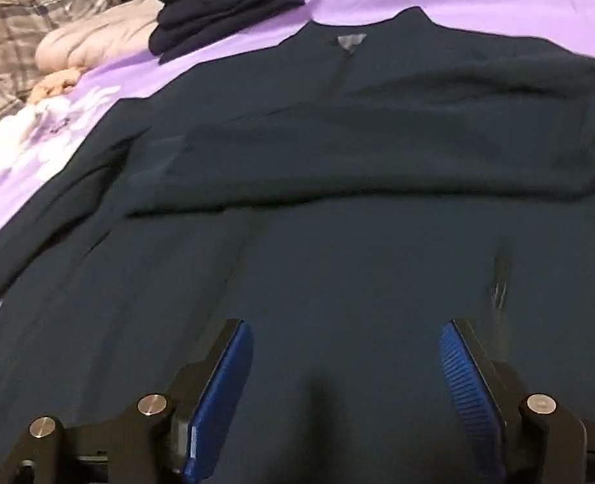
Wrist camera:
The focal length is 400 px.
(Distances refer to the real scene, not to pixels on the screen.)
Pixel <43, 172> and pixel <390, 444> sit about 0.603 m from each other.
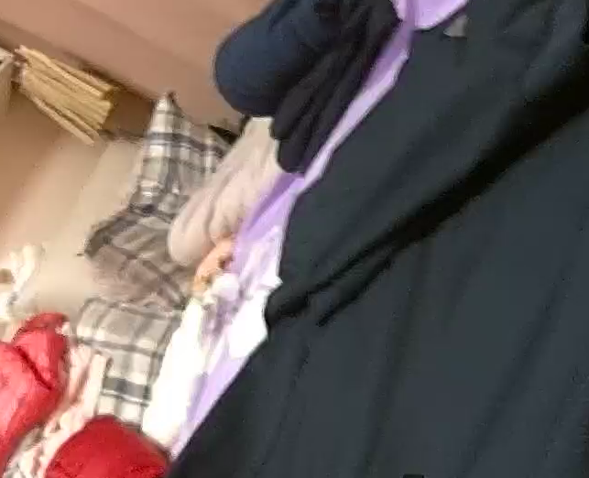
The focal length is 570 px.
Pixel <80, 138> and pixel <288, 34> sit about 1.459 m from each other.
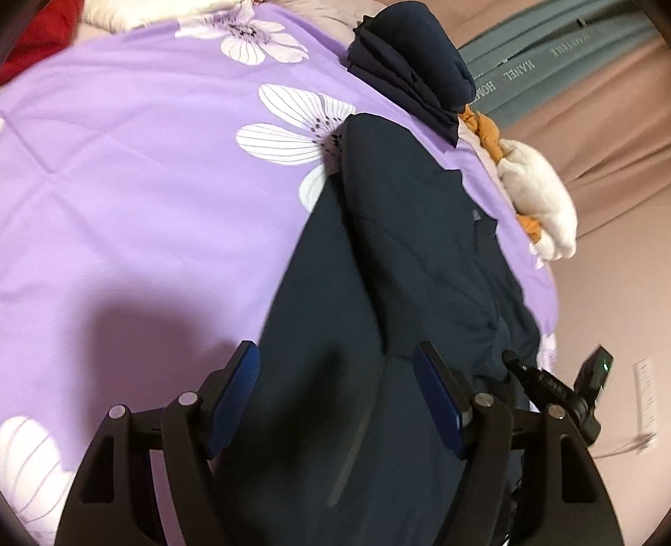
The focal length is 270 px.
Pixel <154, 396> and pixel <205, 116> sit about 0.215 m from each other.
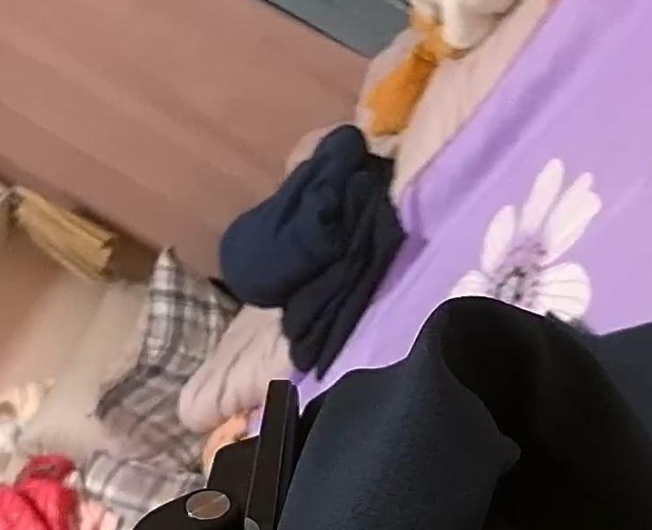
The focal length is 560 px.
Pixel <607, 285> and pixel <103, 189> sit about 1.787 m from each other.
